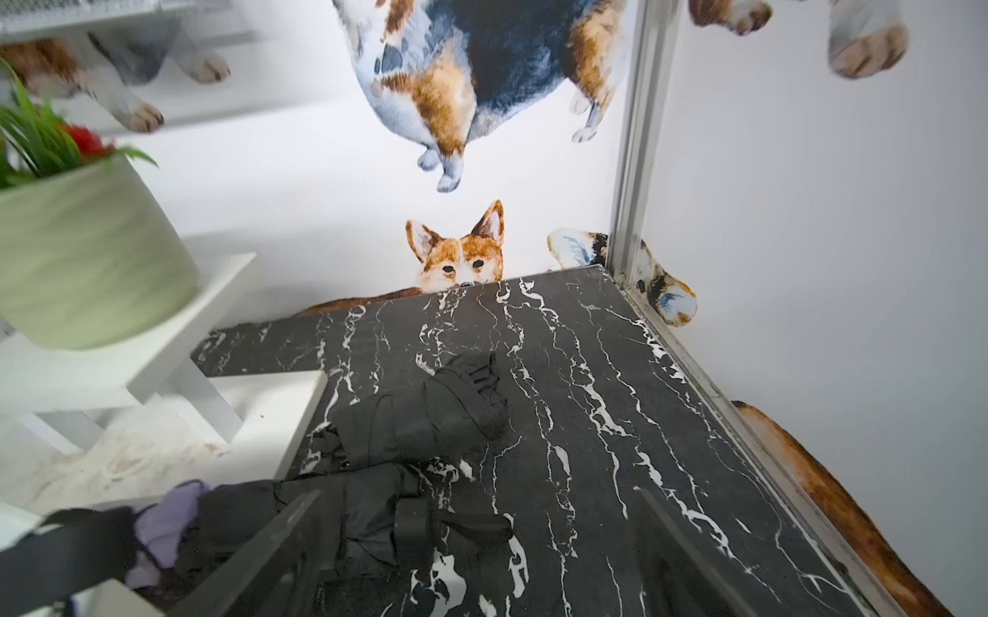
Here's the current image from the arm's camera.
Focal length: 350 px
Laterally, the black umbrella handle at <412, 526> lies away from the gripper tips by 4.6 centimetres left.
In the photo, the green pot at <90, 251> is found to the left of the gripper.
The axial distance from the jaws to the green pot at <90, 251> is 13.1 centimetres.
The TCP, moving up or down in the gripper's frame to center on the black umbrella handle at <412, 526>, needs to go 13.6 centimetres down.
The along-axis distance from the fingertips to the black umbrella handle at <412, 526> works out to 8.6 centimetres.
